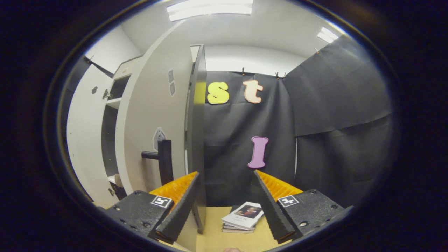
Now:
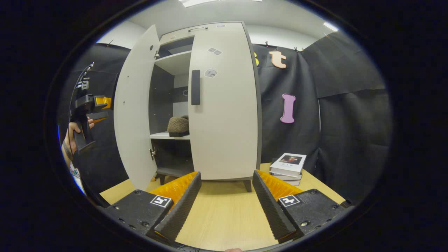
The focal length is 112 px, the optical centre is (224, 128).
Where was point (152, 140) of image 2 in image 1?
[109, 181]
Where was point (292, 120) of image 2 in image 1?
[262, 164]
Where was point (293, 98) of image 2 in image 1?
[265, 140]
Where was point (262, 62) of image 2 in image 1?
[233, 96]
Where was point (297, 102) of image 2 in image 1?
[270, 143]
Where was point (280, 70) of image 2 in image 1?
[253, 106]
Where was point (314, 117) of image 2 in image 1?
[289, 158]
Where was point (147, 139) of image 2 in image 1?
[106, 180]
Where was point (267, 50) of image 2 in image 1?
[241, 80]
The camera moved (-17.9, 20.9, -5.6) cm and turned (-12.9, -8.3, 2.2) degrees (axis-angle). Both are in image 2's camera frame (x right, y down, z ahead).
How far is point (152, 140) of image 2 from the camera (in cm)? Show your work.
Match in image 1: (109, 181)
Lens distortion: too large to triangulate
Estimated depth ≈ 45.7 cm
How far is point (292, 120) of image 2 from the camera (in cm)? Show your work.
Match in image 1: (262, 164)
Lens distortion: too large to triangulate
Estimated depth ≈ 86.0 cm
